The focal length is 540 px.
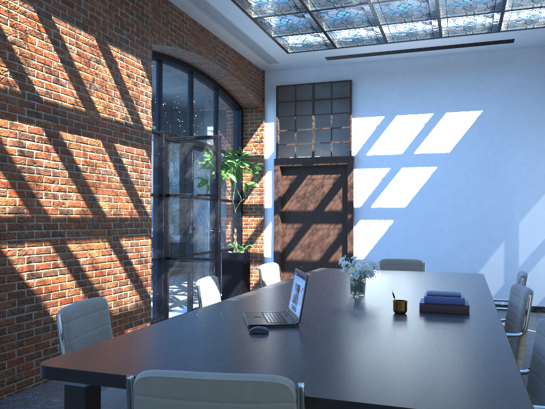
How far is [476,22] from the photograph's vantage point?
7.23 metres

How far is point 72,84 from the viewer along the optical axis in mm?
4879

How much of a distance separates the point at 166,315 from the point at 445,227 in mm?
4503

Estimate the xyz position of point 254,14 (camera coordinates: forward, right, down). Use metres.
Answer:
(7.01, -0.23, -2.44)

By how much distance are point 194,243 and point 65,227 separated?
2430 mm

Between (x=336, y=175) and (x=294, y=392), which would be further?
(x=336, y=175)

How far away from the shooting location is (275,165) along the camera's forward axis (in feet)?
30.8

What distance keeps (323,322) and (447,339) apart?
2.31 feet

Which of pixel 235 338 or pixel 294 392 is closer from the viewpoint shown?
pixel 294 392

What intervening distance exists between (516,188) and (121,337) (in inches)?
282

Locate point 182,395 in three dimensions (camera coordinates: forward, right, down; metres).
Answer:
(1.60, -0.27, 0.57)

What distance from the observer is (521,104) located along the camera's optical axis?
8.18m

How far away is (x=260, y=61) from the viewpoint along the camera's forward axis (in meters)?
9.00

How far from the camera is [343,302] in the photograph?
3.73 meters

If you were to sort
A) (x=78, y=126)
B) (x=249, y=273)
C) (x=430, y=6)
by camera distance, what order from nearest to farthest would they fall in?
(x=78, y=126), (x=430, y=6), (x=249, y=273)

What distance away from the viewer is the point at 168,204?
7.19 meters

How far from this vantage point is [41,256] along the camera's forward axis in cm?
449

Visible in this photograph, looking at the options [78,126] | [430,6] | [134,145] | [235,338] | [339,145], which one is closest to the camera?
[235,338]

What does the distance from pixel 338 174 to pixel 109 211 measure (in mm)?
4703

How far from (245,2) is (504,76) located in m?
4.25

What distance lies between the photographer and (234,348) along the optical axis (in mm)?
2387

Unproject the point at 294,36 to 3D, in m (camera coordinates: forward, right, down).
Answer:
(7.83, 0.32, -2.42)

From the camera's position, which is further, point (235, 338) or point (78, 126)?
point (78, 126)
